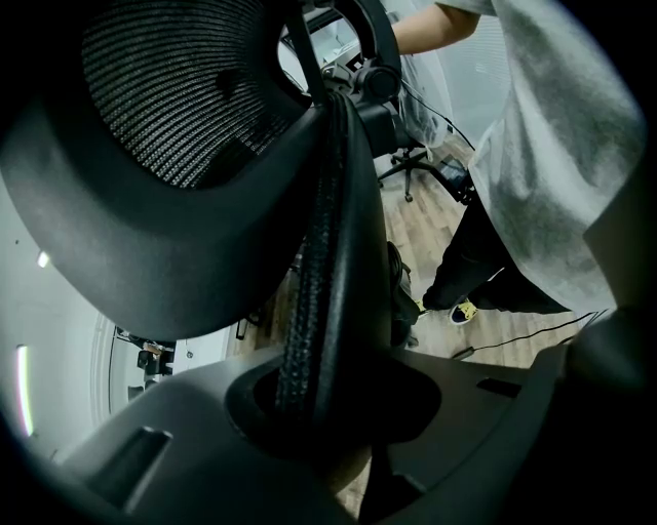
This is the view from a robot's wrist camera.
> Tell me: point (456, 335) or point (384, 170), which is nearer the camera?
Point (456, 335)
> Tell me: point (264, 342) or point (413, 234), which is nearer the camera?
Point (413, 234)
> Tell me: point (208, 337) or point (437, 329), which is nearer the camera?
Point (208, 337)
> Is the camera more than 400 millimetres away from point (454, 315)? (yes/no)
Yes
